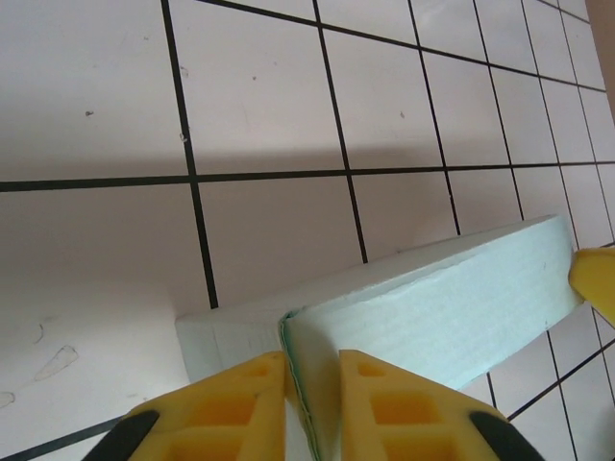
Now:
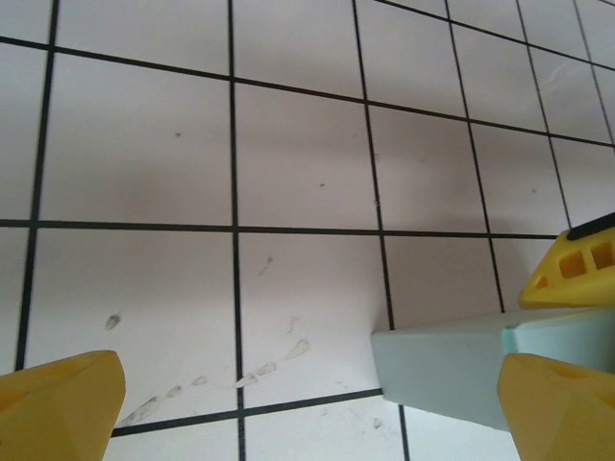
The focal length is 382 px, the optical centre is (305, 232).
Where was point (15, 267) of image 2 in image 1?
out of view
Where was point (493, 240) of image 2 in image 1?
[352, 177]
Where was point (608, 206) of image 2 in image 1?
[484, 132]
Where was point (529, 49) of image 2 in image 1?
out of view
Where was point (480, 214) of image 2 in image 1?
[338, 147]
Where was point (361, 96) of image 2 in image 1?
out of view
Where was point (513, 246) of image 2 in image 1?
[379, 184]
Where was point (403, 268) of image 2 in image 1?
[228, 225]
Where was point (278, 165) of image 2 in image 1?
[0, 82]
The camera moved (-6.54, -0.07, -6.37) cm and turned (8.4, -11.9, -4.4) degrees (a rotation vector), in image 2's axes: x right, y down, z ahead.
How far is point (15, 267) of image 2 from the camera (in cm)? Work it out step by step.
Match in image 1: out of view, so can't triangulate
Depth by eye ≈ 17.8 cm
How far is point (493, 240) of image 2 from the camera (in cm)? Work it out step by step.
Match in image 1: (352, 177)
Lens distortion: small
Without the rotation = (352, 177) rotated by (-8.4, 11.9, 4.4) degrees = (437, 239)
Disparity in x = 437 − 493 = -56 px
Pixels from centre = 437 − 305 = 132 px
Depth = (focal length × move right − pixels from centre × move ahead) / disparity = (382 × (-6.54) − 132 × (-6.37)) / (-56) = (-2498.28 − (-840.84)) / (-56) = -1657.44 / (-56) = 29.6 cm
